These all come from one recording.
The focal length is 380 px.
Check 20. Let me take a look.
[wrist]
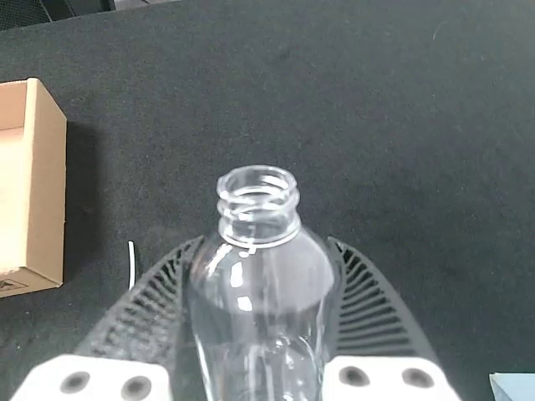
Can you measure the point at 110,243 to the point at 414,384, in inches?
10.3
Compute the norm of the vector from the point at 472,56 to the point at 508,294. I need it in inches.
9.1
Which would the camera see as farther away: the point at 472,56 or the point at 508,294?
point at 472,56
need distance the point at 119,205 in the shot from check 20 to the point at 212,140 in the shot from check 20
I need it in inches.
3.7
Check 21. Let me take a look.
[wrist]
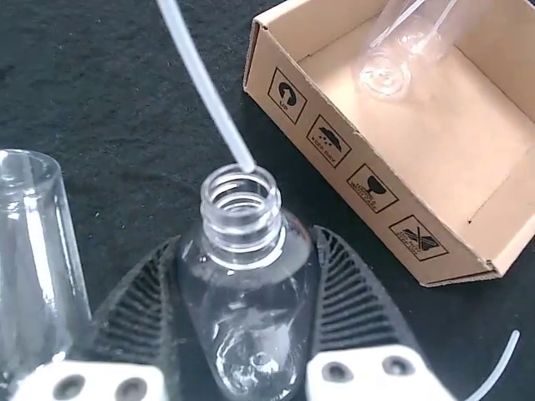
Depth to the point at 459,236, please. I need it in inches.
6.1
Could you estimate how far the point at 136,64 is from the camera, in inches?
8.6
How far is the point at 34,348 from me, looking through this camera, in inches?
5.8
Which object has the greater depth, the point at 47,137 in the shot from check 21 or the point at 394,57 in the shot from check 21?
point at 394,57 in the shot from check 21
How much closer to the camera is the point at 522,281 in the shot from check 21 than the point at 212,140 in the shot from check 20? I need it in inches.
4.9
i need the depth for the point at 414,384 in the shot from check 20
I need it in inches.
3.0
